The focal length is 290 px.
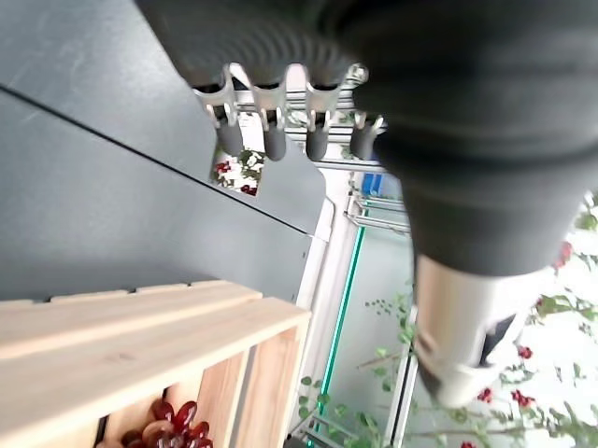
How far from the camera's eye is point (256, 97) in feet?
0.42

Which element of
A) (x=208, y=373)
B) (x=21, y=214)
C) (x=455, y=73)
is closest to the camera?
(x=455, y=73)

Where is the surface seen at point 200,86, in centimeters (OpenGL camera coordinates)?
(-3.7, 5.4, -10.4)

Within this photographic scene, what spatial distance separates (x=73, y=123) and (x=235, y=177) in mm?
196

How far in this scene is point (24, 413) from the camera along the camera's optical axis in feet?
0.38

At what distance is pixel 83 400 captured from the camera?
13.1cm

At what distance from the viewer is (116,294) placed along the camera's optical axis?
27.1cm

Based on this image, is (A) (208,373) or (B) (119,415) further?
(A) (208,373)

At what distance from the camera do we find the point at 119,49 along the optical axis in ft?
0.82

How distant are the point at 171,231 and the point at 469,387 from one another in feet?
1.05

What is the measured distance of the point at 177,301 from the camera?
285mm

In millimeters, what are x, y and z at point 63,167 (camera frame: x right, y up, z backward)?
(-190, 57, -230)

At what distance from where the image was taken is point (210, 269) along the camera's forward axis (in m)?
0.39

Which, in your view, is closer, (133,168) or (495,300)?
(495,300)

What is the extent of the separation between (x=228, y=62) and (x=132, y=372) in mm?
162

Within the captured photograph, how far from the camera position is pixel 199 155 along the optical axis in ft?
1.13

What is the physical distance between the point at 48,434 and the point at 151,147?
24.9 centimetres

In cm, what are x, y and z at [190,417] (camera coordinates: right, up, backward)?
(-13.1, -20.1, -33.1)

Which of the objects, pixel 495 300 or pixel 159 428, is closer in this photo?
pixel 495 300

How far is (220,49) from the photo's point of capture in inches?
3.07

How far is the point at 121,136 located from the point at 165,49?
22.7 cm

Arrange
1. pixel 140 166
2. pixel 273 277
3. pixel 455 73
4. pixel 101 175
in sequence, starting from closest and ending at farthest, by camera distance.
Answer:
pixel 455 73
pixel 101 175
pixel 140 166
pixel 273 277

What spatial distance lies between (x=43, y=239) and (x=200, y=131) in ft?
0.62
